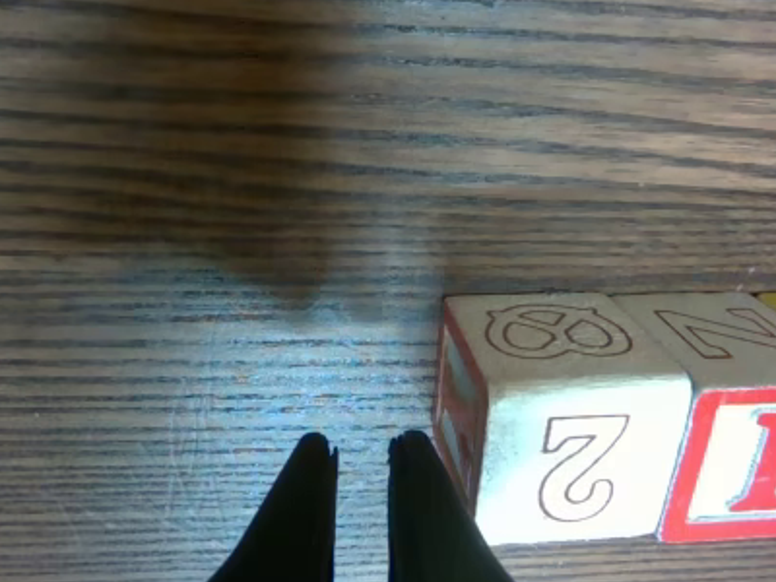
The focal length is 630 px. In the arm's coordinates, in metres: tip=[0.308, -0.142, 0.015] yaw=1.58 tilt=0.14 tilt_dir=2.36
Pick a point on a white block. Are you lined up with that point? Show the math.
White block: pixel (565, 400)
Going straight down, the gripper lands at: (335, 378)
Error right in the picture ≈ 0.030 m
Error up in the picture ≈ 0.014 m (as if seen from straight overhead; perspective puts the point's pixel below the landing spot)
Picture right, in the arm's axes = (cos(yaw), sin(yaw)) = (cos(1.58), sin(1.58)) = (-0.009, 1.000)
Picture up, in the arm's axes = (-sin(yaw), cos(yaw)) = (-1.000, -0.009)
Move = error right * picture right + error up * picture up = 0.030 * (-0.009, 1.000) + 0.014 * (-1.000, -0.009) = (-0.014, 0.030) m
Goal = tip + move = (0.308, -0.142) + (-0.014, 0.030) = (0.294, -0.112) m
Length of the move = sqrt((-0.014)^2 + 0.030^2) = 0.033 m
Lined up (within 0.02 m)? 0.033 >= 0.02, so no
